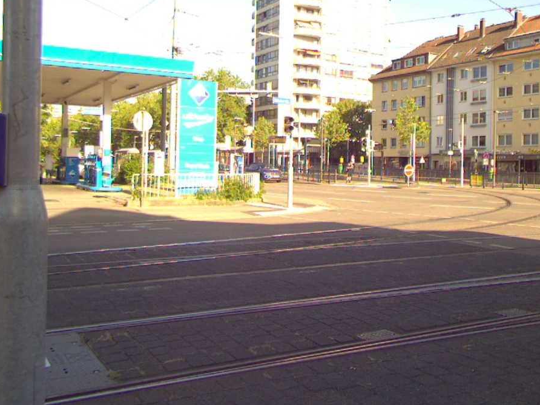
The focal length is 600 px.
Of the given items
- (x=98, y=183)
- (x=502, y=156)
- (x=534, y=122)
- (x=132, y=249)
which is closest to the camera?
(x=132, y=249)

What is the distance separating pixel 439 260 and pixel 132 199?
11681 millimetres

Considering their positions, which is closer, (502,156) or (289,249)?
(289,249)

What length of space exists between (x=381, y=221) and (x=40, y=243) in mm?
7292

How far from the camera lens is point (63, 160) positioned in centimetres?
3150

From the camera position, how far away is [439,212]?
15.8m

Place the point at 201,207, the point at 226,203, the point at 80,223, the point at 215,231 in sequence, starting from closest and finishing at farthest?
the point at 215,231, the point at 80,223, the point at 201,207, the point at 226,203

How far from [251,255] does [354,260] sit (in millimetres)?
1425

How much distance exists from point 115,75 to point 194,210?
38.2 feet

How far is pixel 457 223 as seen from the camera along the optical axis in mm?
13273

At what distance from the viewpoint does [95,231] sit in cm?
1129

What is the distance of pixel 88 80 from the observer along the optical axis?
27.5 meters

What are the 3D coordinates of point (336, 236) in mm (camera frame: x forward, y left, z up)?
(10655, -1192, -576)

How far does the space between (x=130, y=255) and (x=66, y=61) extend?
15385 millimetres

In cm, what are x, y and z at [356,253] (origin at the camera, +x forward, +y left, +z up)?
(885, -127, -71)

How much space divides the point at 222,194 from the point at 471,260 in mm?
12048

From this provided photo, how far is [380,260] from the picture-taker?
8126mm

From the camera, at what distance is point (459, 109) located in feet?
249

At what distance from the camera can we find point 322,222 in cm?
1343

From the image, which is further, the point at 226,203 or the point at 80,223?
the point at 226,203

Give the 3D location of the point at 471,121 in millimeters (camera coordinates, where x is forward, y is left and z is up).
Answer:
(74319, -25414, 9771)

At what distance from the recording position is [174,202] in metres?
18.2

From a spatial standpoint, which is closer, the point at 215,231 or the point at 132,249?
the point at 132,249
